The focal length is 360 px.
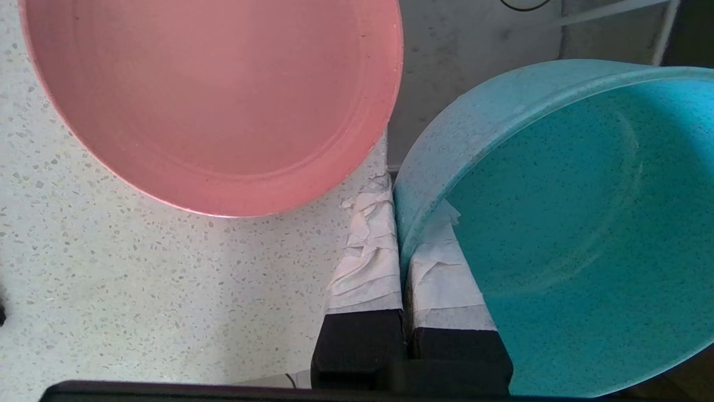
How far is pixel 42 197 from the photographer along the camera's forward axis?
0.236 m

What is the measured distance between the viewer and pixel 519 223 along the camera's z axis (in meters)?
0.173

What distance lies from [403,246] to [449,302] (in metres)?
0.023

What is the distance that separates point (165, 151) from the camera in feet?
0.766

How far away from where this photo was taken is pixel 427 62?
1.561ft

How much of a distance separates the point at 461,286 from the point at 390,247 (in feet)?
0.070

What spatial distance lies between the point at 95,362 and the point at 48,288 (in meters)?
0.071

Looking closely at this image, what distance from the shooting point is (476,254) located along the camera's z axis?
18.0 cm

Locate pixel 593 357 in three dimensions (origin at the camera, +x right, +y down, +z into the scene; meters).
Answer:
(0.105, 0.068, 0.161)

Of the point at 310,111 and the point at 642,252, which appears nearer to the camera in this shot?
the point at 642,252

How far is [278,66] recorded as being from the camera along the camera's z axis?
234 millimetres

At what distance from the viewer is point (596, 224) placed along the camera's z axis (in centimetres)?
17.6

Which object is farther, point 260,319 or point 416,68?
point 416,68

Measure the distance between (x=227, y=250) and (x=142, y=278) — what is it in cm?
6.6

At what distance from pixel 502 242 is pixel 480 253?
0.040ft

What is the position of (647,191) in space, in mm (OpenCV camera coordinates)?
(131, -7, 163)

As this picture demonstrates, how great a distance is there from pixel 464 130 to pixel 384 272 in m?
0.049

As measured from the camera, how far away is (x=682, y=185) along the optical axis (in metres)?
0.152

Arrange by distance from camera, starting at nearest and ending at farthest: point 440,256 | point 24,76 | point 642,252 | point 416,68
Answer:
1. point 440,256
2. point 642,252
3. point 24,76
4. point 416,68

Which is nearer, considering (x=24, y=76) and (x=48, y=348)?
(x=24, y=76)

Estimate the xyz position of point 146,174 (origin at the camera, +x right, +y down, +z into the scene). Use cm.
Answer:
(-13.4, -2.0, 22.7)

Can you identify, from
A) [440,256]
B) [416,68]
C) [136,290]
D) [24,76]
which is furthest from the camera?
[416,68]

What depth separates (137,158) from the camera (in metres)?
0.226
